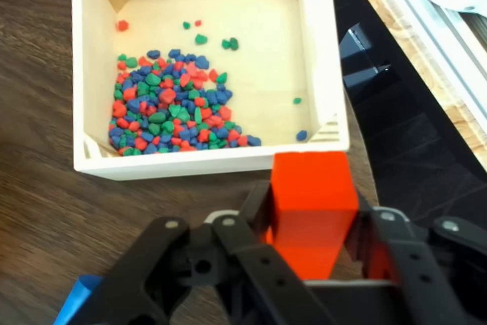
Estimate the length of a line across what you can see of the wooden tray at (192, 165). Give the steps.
Actual span ≈ 13.3 cm
Edges: (72, 77), (341, 74)
Span in pixels = √((341 − 72)² + (77 − 74)²) = 269 px
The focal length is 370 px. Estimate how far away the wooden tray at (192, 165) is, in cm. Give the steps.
Distance from the camera = focal length × actual span ÷ span in pixels = 370 × 13.3 ÷ 269 = 18.3 cm
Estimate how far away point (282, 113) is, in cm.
23.9
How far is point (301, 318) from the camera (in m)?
0.07
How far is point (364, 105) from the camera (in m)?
1.31
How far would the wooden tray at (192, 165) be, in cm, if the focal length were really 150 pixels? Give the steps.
Distance from the camera = focal length × actual span ÷ span in pixels = 150 × 13.3 ÷ 269 = 7.4 cm
